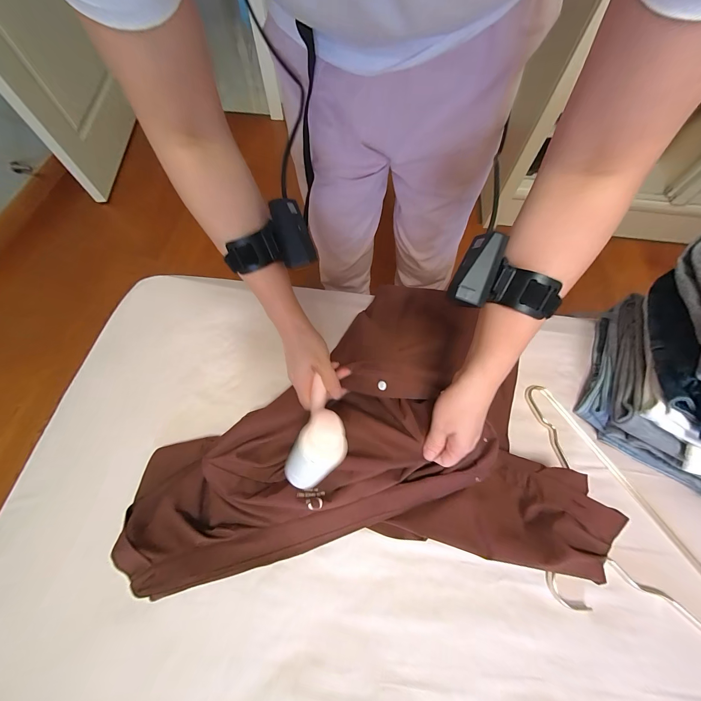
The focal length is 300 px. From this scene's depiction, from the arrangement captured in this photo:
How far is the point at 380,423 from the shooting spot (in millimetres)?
392

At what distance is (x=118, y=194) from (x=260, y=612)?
167.3 centimetres

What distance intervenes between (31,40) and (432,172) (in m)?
1.56

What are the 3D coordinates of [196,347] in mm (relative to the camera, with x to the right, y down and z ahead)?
(-251, -5, 483)

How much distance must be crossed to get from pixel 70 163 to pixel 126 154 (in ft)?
0.78

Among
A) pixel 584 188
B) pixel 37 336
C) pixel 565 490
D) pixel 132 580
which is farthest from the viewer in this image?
pixel 37 336

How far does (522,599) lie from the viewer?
0.36 meters

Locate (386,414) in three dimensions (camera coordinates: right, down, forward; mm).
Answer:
(48, 86, 398)

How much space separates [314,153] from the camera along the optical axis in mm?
436

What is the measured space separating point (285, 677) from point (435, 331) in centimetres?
49.0

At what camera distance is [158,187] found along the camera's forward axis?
144.4 cm

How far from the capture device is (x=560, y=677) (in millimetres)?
330

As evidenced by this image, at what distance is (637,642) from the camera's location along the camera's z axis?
0.34 metres

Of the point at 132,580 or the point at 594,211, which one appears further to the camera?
the point at 132,580

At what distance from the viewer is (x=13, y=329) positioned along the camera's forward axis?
3.280 feet

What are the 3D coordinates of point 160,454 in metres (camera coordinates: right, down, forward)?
(-0.258, 0.142, 0.403)

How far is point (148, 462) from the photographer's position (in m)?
0.39

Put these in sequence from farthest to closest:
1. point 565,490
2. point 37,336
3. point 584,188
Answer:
point 37,336 → point 565,490 → point 584,188

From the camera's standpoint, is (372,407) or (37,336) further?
(37,336)

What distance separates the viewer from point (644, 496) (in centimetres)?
42.1

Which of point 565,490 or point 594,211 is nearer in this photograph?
point 594,211

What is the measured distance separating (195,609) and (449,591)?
30.9 centimetres

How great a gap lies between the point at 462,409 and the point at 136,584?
0.39 metres
